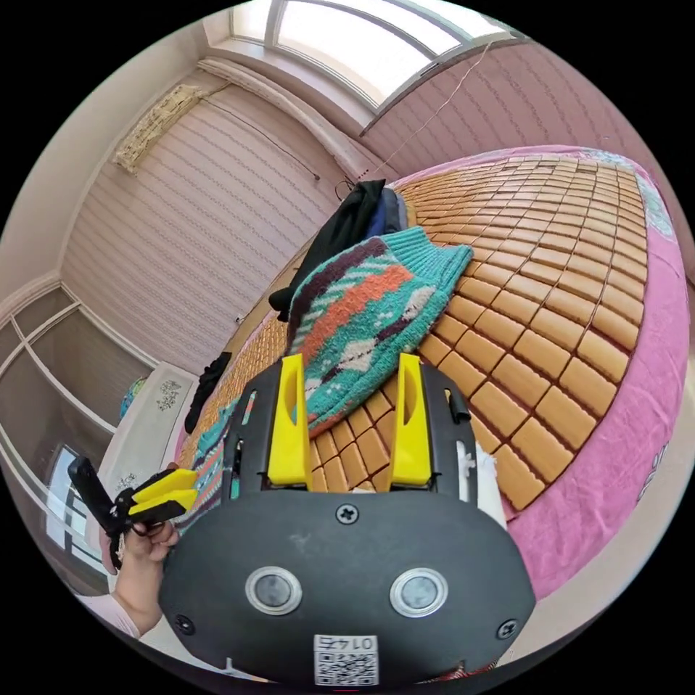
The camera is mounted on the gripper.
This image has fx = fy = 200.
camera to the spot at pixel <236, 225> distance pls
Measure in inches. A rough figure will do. 61 in
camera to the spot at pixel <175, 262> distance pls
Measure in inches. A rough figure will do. 58 in
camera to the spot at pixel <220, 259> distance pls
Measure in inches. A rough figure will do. 64 in
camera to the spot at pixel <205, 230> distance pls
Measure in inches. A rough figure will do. 57 in
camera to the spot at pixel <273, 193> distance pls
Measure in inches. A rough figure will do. 59 in
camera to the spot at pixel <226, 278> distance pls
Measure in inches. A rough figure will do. 69 in
